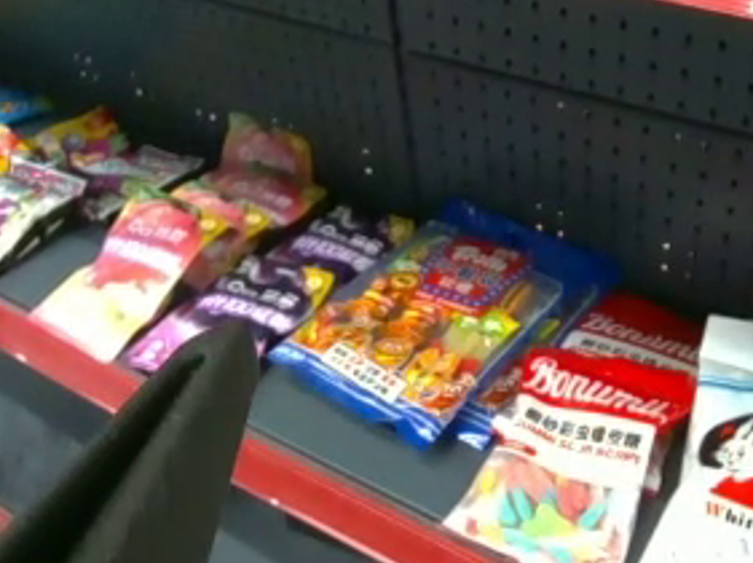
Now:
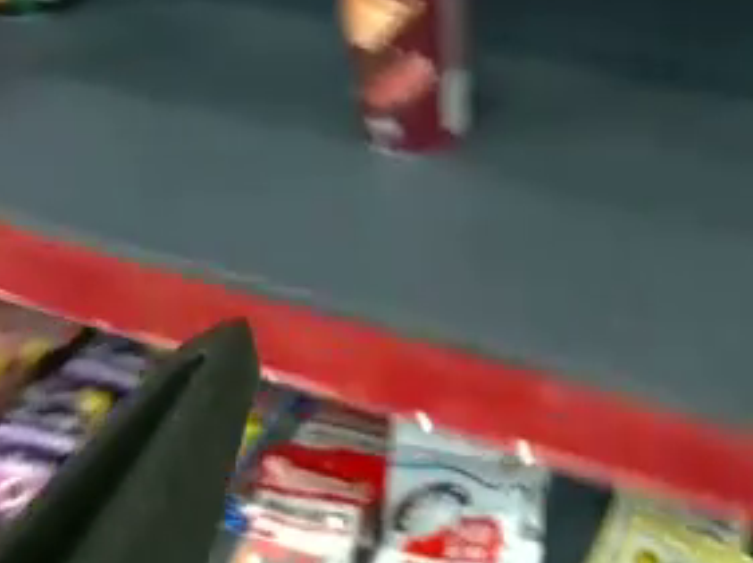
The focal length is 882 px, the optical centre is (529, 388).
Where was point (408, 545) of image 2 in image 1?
[723, 488]
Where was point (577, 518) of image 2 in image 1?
out of view
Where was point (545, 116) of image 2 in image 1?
out of view
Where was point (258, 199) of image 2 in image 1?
out of view
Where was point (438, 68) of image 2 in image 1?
out of view
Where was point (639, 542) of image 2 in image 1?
out of view
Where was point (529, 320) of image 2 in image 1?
out of view
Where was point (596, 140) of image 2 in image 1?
out of view
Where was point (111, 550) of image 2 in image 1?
on the gripper
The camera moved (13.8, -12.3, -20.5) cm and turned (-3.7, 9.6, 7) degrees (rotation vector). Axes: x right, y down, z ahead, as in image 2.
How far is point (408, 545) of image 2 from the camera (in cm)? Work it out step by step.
Same point in image 1: (723, 488)
Lens distortion: small
With the camera's turn undone = (723, 488) rotated by (3.7, -9.6, -7) degrees = (579, 414)
Shift in x = 579 − 408 = 171 px
Pixels from centre = 579 − 529 = 50 px
Depth = (focal length × move right − pixels from centre × move ahead) / shift = (882 × 13.8 − 50 × (-20.5)) / 171 = (12171.6 − (-1025)) / 171 = 13196.6 / 171 = 77.2 cm
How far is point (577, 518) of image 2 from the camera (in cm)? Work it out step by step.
Same point in image 1: out of view, so can't triangulate
Estimated depth ≈ 84.9 cm
